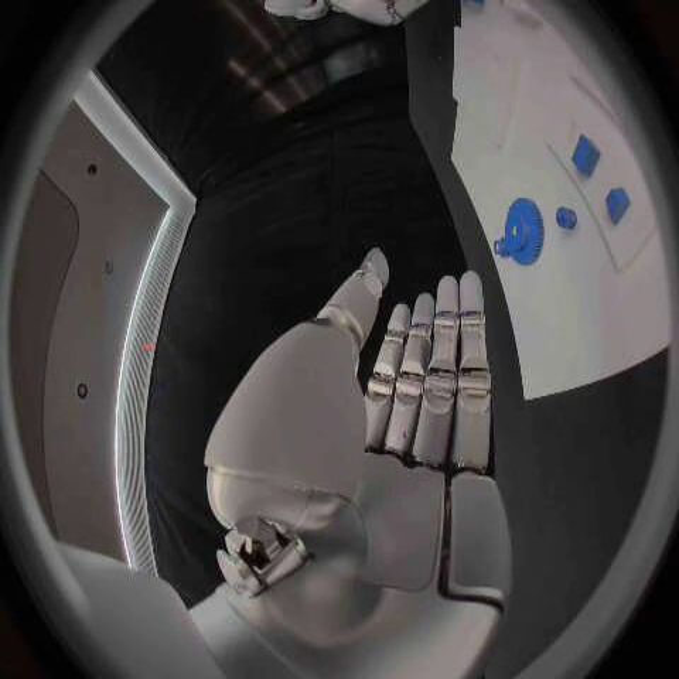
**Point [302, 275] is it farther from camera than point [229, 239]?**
No

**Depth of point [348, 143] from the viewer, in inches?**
Point [348, 143] sits about 37.6 inches away.

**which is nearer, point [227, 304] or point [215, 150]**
Point [227, 304] is closest.

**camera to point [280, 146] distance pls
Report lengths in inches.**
The camera is 43.3 inches from point [280, 146].

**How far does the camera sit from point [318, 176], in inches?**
Somewhere near 37.6 inches.

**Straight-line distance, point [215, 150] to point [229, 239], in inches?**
Somewhere around 32.6 inches.

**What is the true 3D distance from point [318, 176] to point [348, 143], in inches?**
Just about 10.9 inches.

